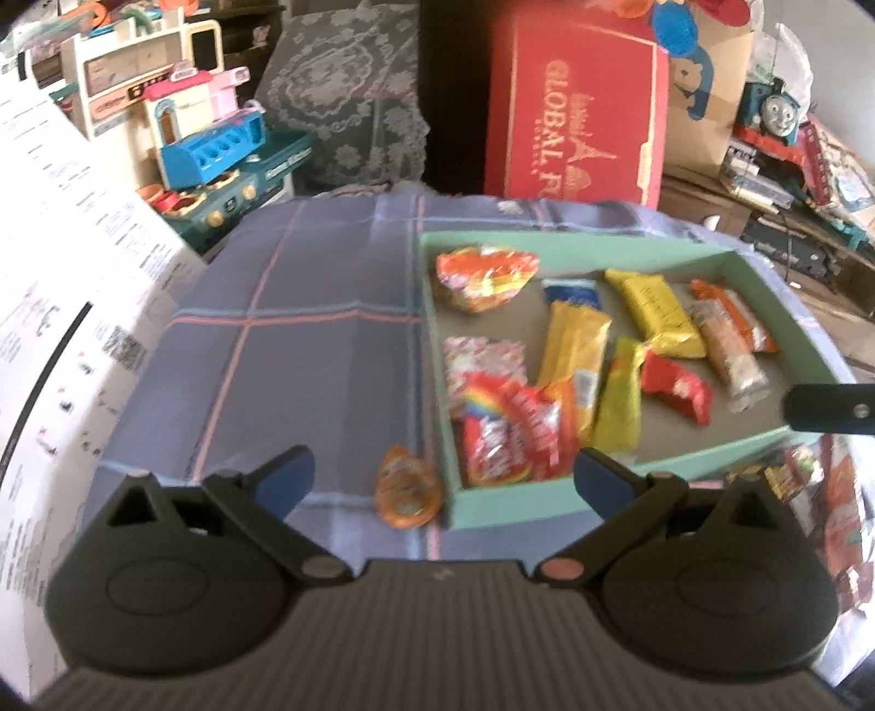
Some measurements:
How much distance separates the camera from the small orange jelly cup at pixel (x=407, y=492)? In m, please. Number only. 0.234
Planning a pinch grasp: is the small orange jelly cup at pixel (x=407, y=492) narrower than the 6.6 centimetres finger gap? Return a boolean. True
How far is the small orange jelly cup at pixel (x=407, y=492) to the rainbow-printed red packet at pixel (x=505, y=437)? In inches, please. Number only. 2.7
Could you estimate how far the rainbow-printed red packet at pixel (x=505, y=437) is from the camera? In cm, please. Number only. 24.8
